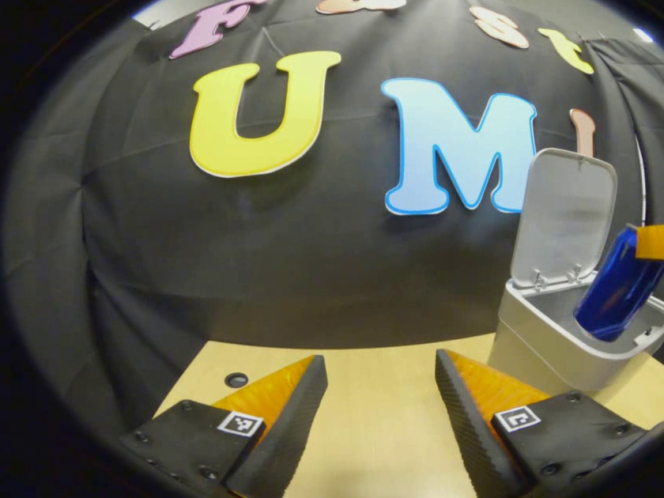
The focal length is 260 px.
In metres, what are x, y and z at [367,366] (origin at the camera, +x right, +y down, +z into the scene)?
(0.068, 0.295, 0.495)

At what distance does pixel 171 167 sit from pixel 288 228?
332 mm

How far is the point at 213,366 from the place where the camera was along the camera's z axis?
1.644 feet

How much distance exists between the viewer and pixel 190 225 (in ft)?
1.621

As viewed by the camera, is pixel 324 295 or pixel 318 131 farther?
pixel 324 295

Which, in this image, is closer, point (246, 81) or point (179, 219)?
point (246, 81)

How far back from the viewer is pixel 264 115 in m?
0.412

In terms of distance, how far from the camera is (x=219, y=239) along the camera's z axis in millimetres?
496

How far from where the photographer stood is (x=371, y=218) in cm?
45.3

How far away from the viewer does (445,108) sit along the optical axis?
38.2 cm

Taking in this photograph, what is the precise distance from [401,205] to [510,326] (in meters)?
0.288

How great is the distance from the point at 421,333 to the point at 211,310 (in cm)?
51.0

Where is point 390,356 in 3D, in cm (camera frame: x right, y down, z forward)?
(12.5, 28.3, 51.5)

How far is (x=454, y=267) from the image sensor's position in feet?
1.529

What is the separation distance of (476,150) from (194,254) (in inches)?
25.47

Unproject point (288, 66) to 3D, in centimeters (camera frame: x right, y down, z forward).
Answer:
(-11.3, -41.4, 37.7)

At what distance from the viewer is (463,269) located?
1.528 feet

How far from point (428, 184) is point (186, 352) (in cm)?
82.5

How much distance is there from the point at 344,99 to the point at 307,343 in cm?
60.5

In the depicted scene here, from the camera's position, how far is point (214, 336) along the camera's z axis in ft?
1.931

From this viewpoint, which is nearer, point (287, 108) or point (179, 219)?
point (287, 108)
